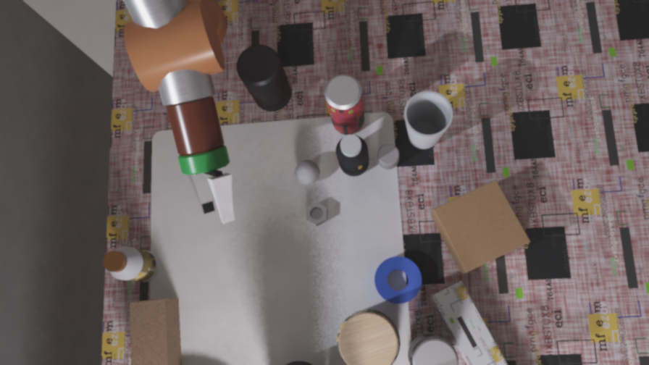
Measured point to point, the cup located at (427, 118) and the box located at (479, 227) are 19.5 centimeters apart.
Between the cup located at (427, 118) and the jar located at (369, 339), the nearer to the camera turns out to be the jar.
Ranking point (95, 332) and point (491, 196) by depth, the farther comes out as point (95, 332).
